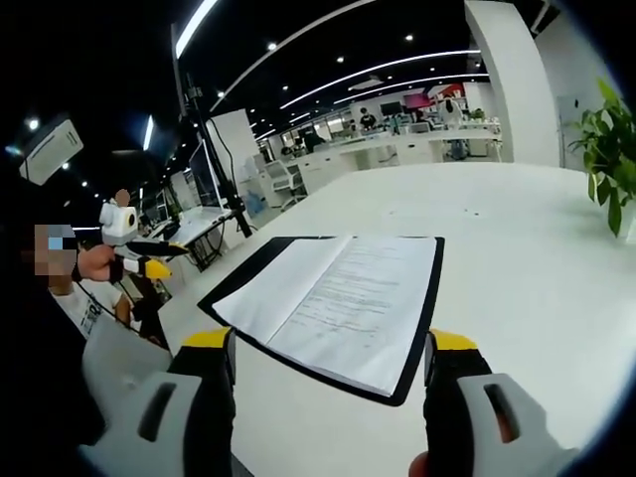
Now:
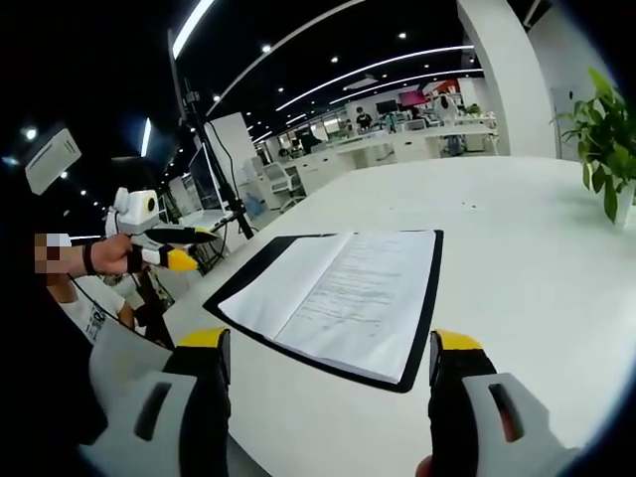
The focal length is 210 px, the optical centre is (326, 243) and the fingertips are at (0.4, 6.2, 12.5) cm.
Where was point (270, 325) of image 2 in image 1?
[264, 329]
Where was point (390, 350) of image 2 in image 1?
[384, 362]
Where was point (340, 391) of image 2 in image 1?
[334, 401]
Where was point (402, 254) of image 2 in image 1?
[401, 262]
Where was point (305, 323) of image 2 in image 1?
[299, 329]
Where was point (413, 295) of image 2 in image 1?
[411, 305]
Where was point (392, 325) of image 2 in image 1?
[388, 336]
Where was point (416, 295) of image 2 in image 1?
[414, 305]
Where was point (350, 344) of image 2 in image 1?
[344, 354]
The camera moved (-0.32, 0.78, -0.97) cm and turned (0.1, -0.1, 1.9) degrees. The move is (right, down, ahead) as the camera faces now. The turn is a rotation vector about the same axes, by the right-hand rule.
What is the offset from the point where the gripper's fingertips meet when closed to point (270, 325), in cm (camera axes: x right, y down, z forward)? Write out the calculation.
Same point in image 1: (264, 329)
Lens distortion: small
Corrected for the turn = (264, 329) rotated by (-0.1, 0.1, -1.9) degrees = (267, 331)
Disparity in y = 331 - 325 = 6 px, too small to triangulate
Depth ≈ 31.1 cm
Right of the camera ≈ -8.9 cm
Down from the camera ≈ 13.2 cm
From the fingertips = (right, down, depth) - fingertips = (-8.9, 13.2, 31.1) - (0.4, 6.2, 12.5) = (-9.3, 7.0, 18.6) cm
Between the fingers? no
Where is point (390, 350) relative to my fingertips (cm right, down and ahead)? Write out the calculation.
Same point in image 1: (384, 362)
Lens distortion: too large to triangulate
Depth ≈ 20.6 cm
Right of the camera ≈ 7.1 cm
Down from the camera ≈ 12.0 cm
From the fingertips = (right, down, depth) - fingertips = (7.1, 12.0, 20.6) - (0.4, 6.2, 12.5) = (6.7, 5.8, 8.1) cm
Between the fingers? no
